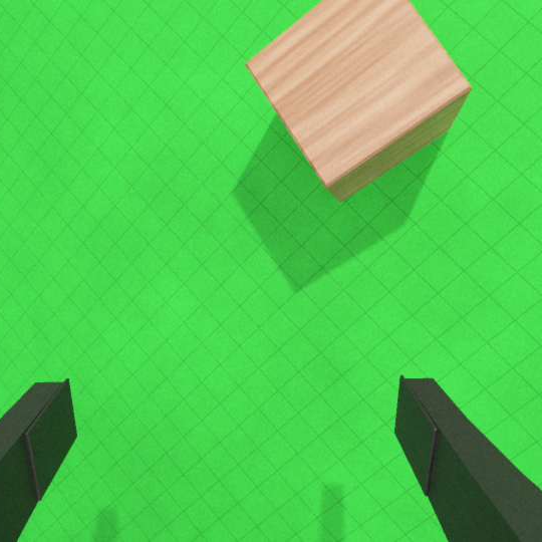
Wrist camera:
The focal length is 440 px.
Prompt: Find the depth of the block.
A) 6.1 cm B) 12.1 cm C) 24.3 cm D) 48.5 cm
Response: B

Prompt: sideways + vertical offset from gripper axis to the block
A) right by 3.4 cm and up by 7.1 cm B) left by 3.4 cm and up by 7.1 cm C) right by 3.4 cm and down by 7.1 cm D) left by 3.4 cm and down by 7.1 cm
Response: A

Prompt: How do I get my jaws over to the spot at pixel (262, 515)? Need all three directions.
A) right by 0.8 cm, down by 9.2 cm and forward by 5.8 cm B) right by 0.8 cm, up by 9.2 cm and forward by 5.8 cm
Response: A

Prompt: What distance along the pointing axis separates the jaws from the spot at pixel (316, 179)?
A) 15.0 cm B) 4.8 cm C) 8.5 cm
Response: C

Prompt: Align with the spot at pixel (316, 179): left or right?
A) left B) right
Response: B

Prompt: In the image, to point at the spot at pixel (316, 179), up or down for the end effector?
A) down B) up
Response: B

